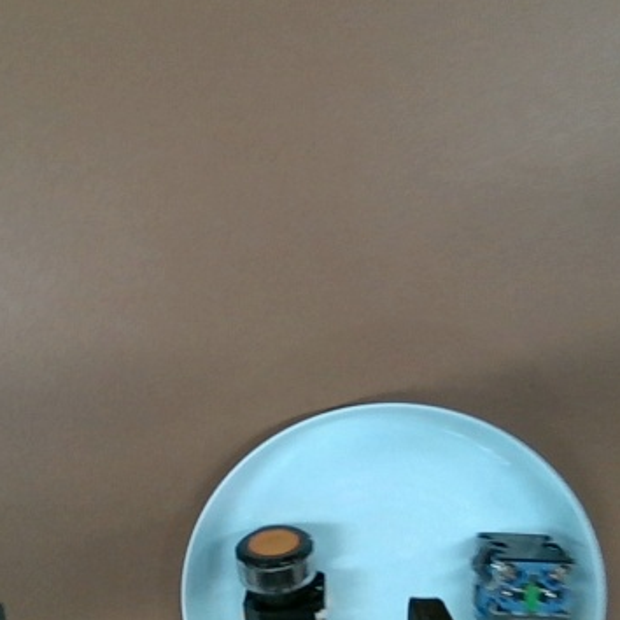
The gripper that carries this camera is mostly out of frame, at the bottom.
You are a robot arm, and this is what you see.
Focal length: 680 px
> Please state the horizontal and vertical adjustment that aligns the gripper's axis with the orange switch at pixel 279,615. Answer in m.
To line the gripper up with the orange switch at pixel 279,615 in its own frame, it should move 0.021 metres to the right and 0.057 metres down.
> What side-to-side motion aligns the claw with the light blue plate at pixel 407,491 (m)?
0.078 metres to the right, roughly.
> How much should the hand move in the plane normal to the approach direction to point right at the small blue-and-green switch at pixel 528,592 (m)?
The gripper should go 0.124 metres to the right and 0.045 metres down.
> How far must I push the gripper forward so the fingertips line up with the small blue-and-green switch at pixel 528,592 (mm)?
About 112 millimetres, forward only.
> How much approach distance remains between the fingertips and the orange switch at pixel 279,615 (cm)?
Close to 11.7 centimetres.
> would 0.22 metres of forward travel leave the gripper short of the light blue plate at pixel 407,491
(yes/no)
no
